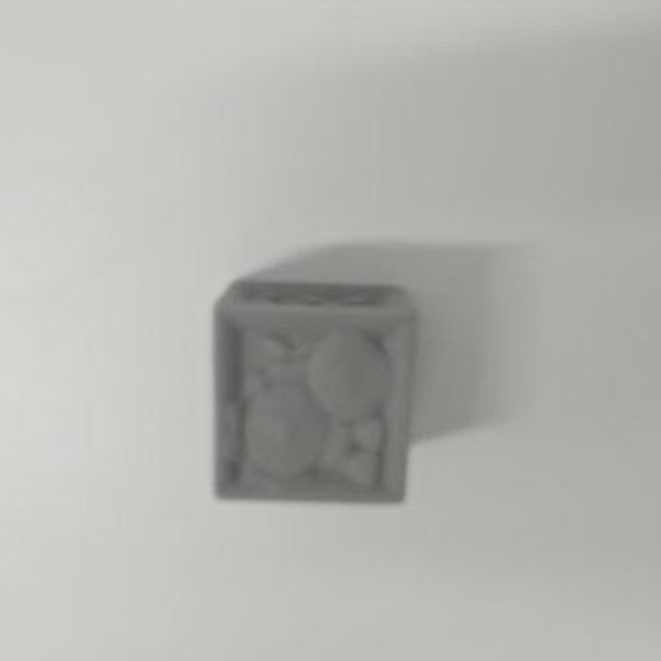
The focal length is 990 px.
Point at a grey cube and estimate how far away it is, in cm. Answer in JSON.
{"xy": [312, 357], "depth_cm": 26.4}
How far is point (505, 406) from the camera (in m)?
0.318
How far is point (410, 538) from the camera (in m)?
0.331
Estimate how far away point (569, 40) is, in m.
0.289
